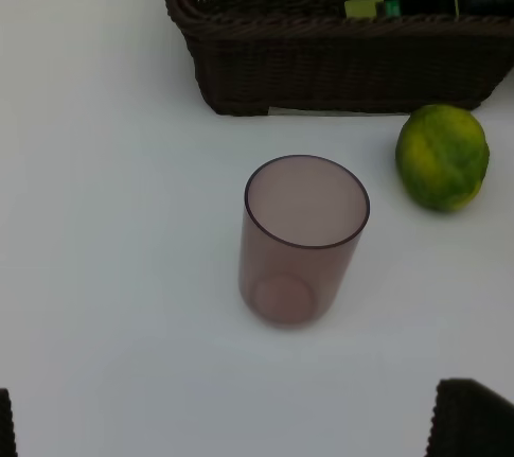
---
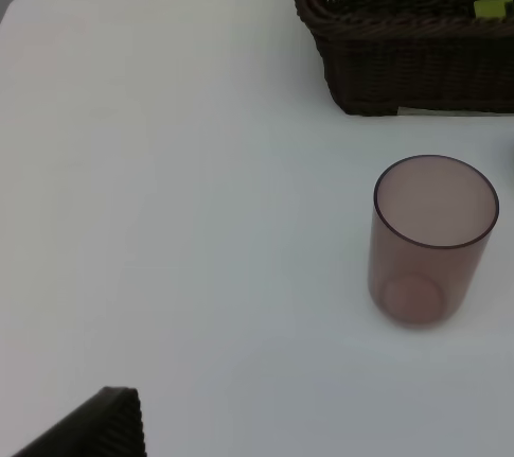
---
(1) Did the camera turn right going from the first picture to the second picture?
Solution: no
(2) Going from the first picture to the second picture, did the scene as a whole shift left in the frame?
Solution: no
